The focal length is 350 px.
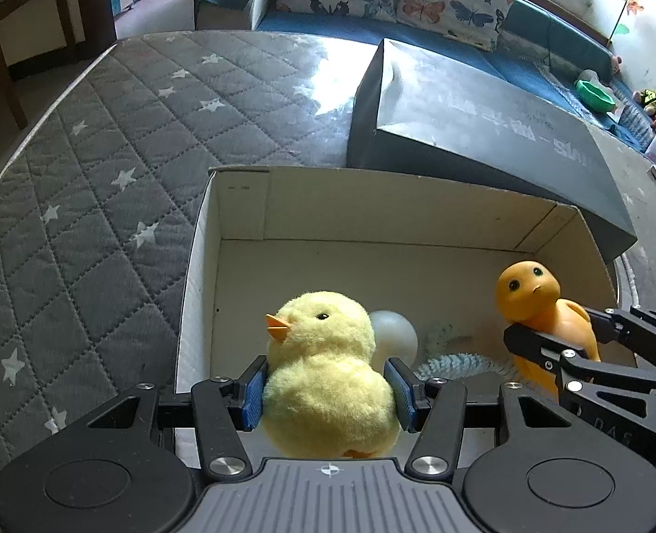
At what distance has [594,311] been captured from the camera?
0.556 feet

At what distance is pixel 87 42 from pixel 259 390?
8.349ft

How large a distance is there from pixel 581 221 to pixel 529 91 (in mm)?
1517

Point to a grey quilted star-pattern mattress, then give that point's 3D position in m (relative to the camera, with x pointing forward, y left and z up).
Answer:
(95,179), at (0.249, 0.205, 0.080)

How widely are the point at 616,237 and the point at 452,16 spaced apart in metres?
1.736

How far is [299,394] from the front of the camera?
11.1 centimetres

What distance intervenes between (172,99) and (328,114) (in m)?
0.172

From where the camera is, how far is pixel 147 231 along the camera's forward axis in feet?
0.755

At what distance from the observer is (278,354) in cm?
12.9

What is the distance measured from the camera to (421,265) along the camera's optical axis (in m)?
0.246

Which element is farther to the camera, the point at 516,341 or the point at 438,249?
the point at 438,249

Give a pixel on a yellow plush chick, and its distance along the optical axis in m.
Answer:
(324, 378), 0.113 m

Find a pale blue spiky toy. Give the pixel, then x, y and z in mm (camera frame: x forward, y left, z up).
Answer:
(455,364), at (186, -75, -57)

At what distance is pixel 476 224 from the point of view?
0.238m

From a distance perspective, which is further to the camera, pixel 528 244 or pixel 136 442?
pixel 528 244

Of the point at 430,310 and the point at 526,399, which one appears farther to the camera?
the point at 430,310

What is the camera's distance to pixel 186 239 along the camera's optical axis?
231 millimetres

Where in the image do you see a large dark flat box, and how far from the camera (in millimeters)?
(488, 129), 248 millimeters

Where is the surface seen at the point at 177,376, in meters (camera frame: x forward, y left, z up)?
(0.119, 0.058, -0.042)

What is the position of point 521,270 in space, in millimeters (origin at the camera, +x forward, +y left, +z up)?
(181, -114, -1)

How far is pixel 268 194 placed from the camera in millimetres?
198

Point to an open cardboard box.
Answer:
(243, 202)
